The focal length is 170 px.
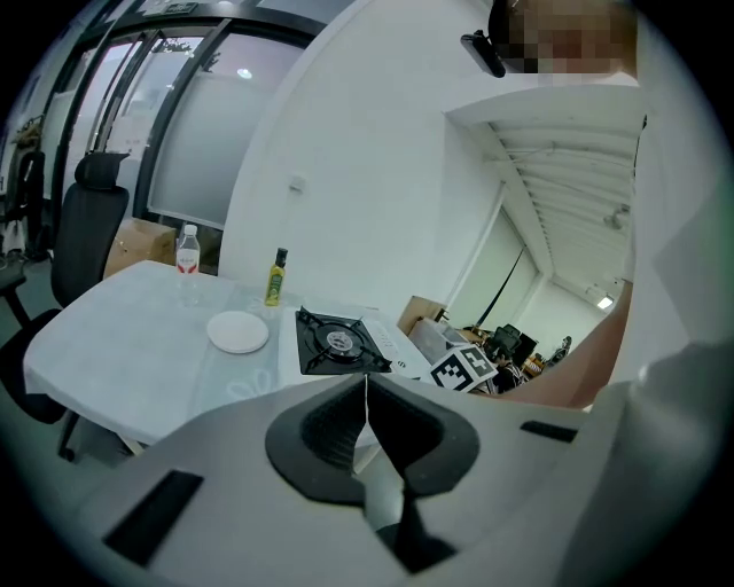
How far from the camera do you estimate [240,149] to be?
3.023ft

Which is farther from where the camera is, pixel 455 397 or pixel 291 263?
pixel 291 263

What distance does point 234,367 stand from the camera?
0.994ft

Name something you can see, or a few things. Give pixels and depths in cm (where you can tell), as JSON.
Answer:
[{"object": "stove", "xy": [338, 343], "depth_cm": 41.2}, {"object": "black chair", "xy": [80, 235]}, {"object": "water bottle", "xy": [188, 249]}, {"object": "yellow-green bottle", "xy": [276, 278], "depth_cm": 53.9}, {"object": "white plate", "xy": [237, 330], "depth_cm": 38.4}]

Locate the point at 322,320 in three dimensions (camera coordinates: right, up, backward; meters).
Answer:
(-0.116, -0.084, -0.471)

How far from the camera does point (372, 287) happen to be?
1526 mm

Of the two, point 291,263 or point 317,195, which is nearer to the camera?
point 317,195

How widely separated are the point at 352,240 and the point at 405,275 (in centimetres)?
63.3

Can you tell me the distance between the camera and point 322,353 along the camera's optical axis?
34.7cm

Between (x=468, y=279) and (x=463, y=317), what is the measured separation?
802 millimetres

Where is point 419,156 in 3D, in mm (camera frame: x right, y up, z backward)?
(437, 1075, -1144)

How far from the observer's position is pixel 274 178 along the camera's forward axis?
903 millimetres

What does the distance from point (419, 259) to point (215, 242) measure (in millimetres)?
1968

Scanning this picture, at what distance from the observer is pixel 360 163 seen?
3.417 feet

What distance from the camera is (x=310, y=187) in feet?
3.308

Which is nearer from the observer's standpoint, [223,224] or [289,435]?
[289,435]

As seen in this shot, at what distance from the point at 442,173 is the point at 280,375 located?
1.767m

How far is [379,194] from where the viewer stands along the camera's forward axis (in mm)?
1185
